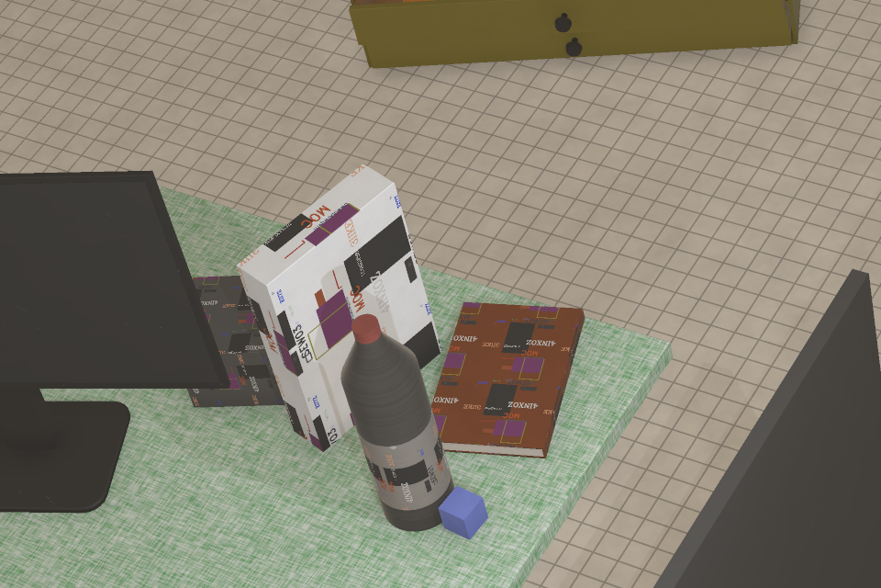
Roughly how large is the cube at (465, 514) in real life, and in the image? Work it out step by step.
Actual size ≈ 5.2 cm
Opposite edges: (446, 498), (480, 527)
Size in pixels = √((480 − 446)² + (527 − 498)²) = 45 px
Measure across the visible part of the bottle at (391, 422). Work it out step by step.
Actual size ≈ 8.6 cm
Opposite edges: (358, 433), (432, 410)
Size in pixels = √((432 − 358)² + (433 − 410)²) = 77 px
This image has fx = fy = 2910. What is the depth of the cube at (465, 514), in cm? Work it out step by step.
Depth = focal length × actual size ÷ size in pixels = 2910 × 5.2 ÷ 45 = 336.3 cm
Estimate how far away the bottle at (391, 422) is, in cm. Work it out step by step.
Depth = focal length × actual size ÷ size in pixels = 2910 × 8.6 ÷ 77 = 325.0 cm
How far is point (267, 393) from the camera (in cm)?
352.3
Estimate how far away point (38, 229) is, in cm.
322.7
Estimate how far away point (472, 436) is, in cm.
342.0
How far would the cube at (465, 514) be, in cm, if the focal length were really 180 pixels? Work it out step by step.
Depth = focal length × actual size ÷ size in pixels = 180 × 5.2 ÷ 45 = 20.8 cm
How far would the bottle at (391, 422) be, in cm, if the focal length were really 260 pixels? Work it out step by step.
Depth = focal length × actual size ÷ size in pixels = 260 × 8.6 ÷ 77 = 29.0 cm
